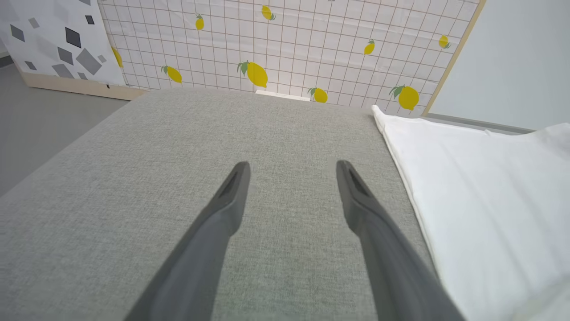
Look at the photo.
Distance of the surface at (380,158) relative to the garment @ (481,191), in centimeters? Roughly 10.4 centimeters.
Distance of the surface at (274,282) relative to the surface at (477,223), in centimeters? Roughly 18.4 centimeters.
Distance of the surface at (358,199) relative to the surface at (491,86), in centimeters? Roughly 126.2 centimeters.
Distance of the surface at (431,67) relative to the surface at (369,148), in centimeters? Roughly 71.2 centimeters.
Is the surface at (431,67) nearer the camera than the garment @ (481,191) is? no
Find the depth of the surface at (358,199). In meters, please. Roughly 0.081 meters from the viewpoint.
